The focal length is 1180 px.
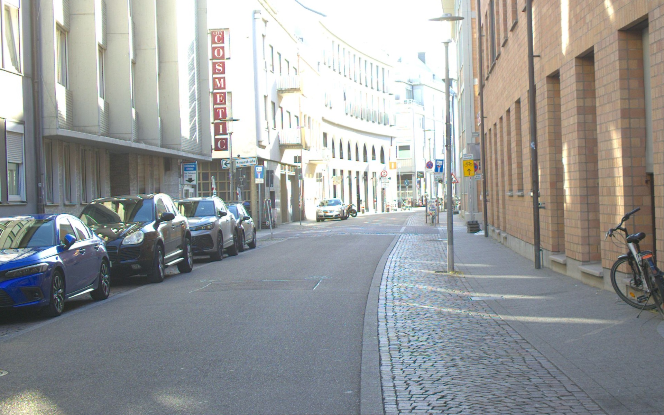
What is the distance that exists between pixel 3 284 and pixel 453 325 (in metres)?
5.94

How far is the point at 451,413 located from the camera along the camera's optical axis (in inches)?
320

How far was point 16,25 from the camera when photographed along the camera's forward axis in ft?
78.9

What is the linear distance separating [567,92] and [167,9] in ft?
71.8

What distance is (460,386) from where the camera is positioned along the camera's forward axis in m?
9.14

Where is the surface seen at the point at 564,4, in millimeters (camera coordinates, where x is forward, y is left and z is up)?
(20179, -3991, 3363)

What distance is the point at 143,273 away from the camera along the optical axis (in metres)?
21.9

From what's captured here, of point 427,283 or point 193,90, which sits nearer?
point 427,283

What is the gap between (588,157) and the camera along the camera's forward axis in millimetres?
18373

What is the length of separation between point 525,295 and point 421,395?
8.79m

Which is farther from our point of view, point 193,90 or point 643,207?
point 193,90

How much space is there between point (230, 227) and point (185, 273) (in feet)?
18.5

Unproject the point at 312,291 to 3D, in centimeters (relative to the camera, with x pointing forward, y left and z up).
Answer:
(1839, 27, -135)

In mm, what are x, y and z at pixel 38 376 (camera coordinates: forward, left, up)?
(10103, 2481, -1465)

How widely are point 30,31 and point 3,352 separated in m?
14.2

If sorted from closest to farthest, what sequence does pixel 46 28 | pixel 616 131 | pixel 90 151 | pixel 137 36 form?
pixel 616 131
pixel 46 28
pixel 90 151
pixel 137 36

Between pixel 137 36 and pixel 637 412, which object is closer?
pixel 637 412

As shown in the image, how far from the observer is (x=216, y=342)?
1201 cm

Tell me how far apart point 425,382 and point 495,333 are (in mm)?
3470

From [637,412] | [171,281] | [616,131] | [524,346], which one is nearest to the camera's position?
[637,412]

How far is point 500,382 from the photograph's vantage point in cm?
926

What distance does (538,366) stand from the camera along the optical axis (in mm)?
10156

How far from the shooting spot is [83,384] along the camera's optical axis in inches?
369
